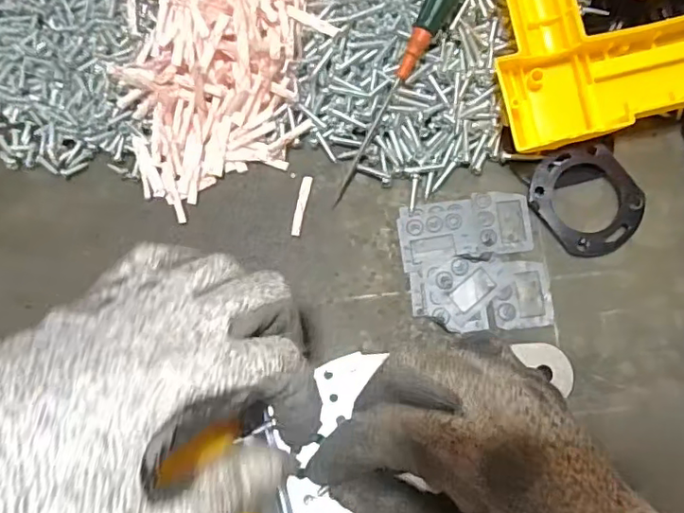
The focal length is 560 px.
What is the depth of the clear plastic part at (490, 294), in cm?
28.4
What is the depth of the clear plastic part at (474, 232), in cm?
29.4
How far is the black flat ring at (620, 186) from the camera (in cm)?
29.3
